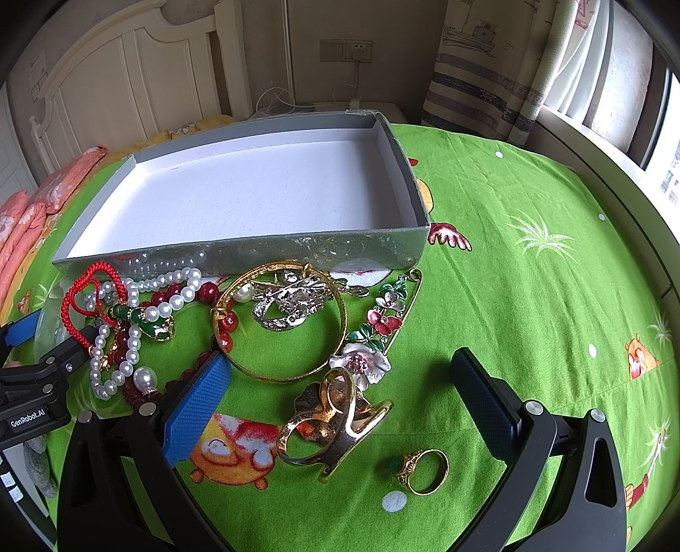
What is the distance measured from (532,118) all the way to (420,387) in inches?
19.25

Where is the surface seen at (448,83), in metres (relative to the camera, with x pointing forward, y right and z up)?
(0.472, 0.262, 0.489)

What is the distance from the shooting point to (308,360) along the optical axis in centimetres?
11.4

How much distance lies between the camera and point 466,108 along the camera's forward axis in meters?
0.49

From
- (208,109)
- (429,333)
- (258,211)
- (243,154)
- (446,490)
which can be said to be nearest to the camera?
(446,490)

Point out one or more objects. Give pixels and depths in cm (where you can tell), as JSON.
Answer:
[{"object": "white floor", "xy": [254, 195], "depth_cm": 18.4}, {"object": "red cord", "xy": [80, 297]}, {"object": "gold hair clip", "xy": [335, 424]}, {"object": "curtain", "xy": [488, 71]}, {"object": "silver brooch", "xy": [289, 304], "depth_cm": 11.6}, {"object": "gold bangle", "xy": [342, 335]}]

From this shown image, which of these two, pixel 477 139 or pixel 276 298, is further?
pixel 477 139

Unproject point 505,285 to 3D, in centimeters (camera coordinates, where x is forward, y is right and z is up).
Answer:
(13.5, 9.7, -0.3)

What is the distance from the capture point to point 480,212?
0.572 feet

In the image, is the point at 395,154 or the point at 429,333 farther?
the point at 395,154

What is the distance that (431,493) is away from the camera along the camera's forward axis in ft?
0.25

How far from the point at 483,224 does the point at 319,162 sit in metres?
0.14

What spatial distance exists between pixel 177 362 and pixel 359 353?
93mm

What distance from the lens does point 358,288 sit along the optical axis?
135mm

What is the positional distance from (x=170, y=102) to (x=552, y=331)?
1.22 m

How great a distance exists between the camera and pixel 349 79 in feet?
2.33

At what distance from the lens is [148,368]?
100 millimetres

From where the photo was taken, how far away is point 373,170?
0.656 ft
